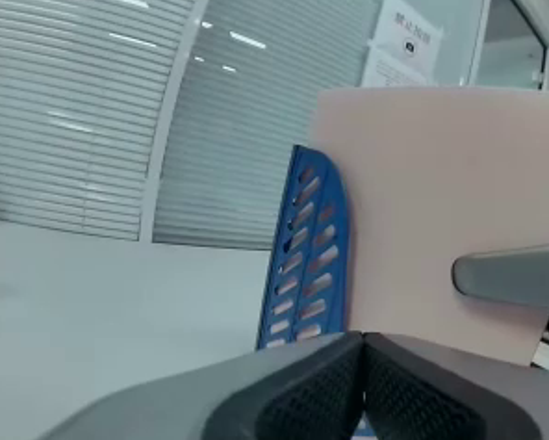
sensor-to-pixel x=266, y=77 distance:
759 millimetres
range to pixel x=477, y=153:
132 millimetres
3D distance between pixel x=477, y=153 and pixel x=266, y=77:
743 millimetres
depth of pixel x=510, y=49:
1094 millimetres
camera-to-pixel x=368, y=34 distance:
794 millimetres
pixel x=416, y=220 distance to camera:
167 millimetres
pixel x=312, y=220-pixel x=128, y=19 closer to camera:
pixel x=312, y=220
pixel x=416, y=220 → pixel x=368, y=34 length:
914 millimetres
